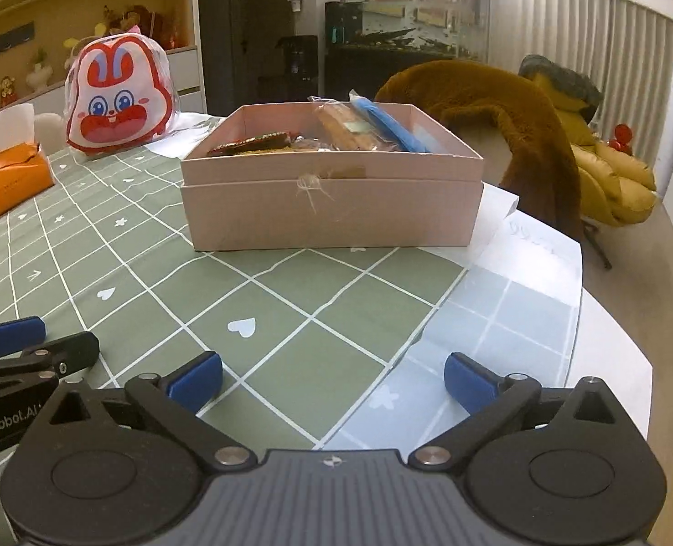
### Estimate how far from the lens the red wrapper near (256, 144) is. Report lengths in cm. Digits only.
23.7

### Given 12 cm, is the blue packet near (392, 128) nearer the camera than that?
nope

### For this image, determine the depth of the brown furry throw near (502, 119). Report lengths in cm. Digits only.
50.1

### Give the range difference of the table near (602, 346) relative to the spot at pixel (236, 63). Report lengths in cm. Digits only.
-235.0

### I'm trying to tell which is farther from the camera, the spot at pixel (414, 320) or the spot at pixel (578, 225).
spot at pixel (578, 225)

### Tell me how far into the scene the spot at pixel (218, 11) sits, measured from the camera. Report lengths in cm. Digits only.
220.8

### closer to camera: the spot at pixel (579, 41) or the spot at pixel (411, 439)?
spot at pixel (411, 439)

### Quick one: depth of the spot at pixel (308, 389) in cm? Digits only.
14.4

